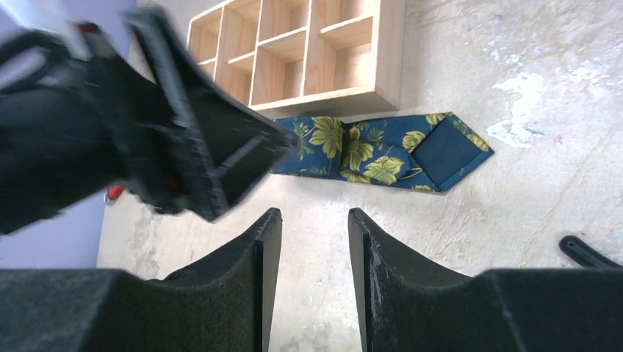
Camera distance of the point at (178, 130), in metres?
Around 0.15 m.
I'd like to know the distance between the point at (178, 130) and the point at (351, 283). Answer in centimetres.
About 23 cm apart.
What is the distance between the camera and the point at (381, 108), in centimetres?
30 cm from the camera.
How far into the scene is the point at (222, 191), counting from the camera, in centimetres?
I'd estimate 17 cm.
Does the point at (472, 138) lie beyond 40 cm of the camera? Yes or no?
no
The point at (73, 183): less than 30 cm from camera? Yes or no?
yes
